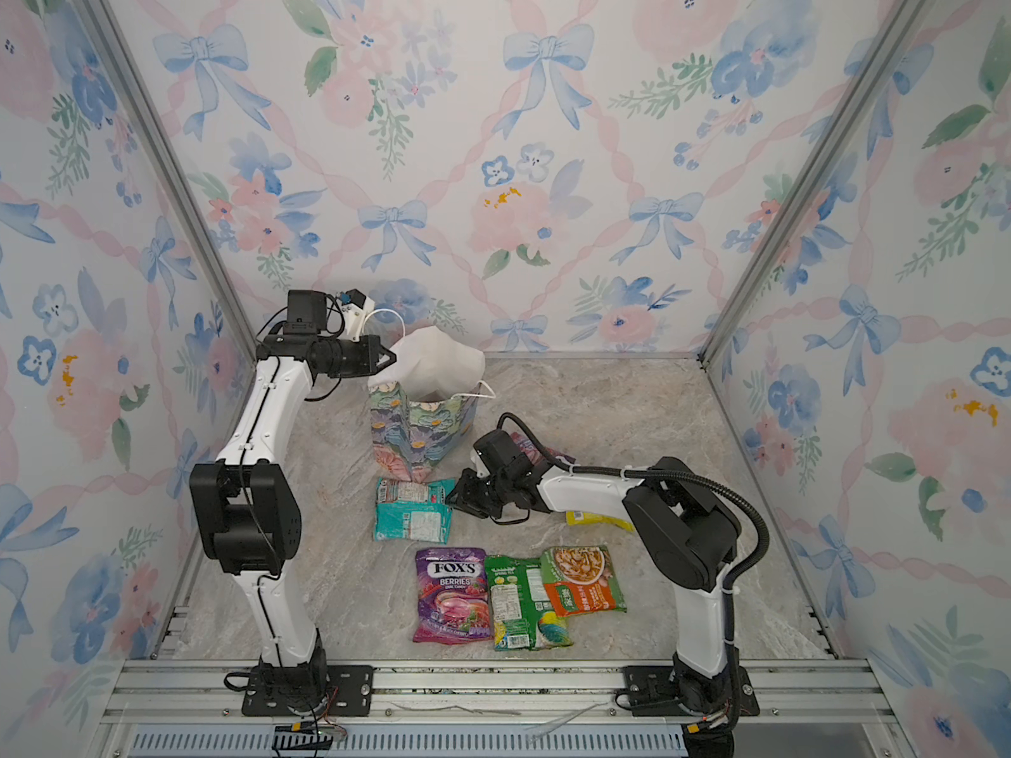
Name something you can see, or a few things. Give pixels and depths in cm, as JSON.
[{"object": "aluminium rail frame", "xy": [419, 712], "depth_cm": 74.1}]
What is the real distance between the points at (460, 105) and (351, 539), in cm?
81.8
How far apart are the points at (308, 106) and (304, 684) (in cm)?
92.5
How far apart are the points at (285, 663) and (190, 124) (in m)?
0.900
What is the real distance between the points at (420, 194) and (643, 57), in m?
0.441
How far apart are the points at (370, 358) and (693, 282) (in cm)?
79.8
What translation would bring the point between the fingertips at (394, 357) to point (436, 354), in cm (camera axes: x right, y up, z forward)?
7.7, 0.8, 3.2
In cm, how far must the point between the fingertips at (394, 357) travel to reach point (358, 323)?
10.9
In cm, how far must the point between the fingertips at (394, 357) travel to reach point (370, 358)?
11.2
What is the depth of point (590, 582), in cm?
85.4
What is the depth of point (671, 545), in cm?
51.9
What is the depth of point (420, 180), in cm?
93.2
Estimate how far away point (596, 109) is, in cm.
83.4
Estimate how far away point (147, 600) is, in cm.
83.9
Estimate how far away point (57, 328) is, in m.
0.626
